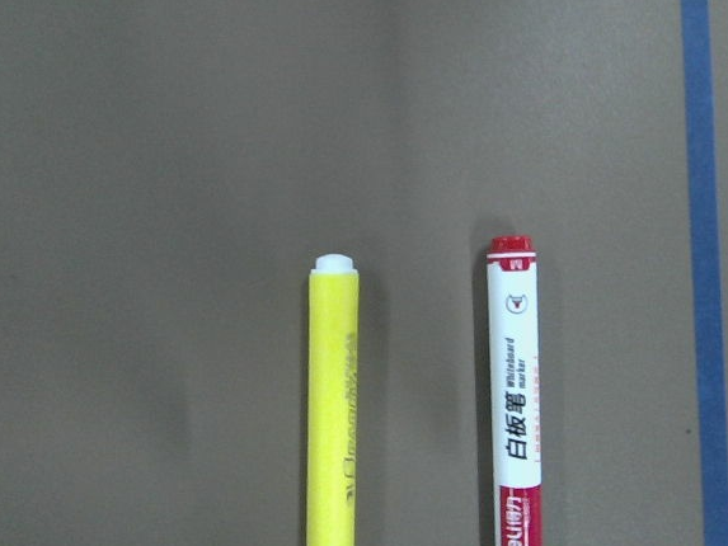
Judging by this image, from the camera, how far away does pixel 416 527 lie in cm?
19.0

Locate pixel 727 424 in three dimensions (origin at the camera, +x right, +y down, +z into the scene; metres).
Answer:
(0.120, 0.050, 0.190)

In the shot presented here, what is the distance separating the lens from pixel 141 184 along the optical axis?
7.46 inches

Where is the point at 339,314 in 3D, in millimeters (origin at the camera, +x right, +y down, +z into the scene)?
(-7, 12, 171)

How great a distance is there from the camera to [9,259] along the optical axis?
18.9 cm

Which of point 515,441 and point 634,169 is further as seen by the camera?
point 634,169

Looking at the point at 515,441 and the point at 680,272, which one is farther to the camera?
the point at 680,272

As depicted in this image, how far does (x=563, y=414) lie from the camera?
190 millimetres

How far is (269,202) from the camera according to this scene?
7.47 inches

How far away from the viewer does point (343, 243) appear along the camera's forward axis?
0.622 ft

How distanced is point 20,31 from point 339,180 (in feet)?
0.36

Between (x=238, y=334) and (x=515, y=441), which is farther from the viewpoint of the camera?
(x=238, y=334)

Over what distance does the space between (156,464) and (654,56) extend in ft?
0.68

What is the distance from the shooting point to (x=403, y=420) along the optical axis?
0.623ft

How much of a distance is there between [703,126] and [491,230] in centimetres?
7.8

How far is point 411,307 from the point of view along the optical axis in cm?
19.0

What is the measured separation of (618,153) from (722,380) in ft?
0.27

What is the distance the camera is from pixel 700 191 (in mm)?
190

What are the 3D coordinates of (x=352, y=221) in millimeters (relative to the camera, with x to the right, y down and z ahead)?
(-4, -17, 190)

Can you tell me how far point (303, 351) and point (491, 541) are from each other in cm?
8.7

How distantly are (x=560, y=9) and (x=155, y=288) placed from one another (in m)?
0.16
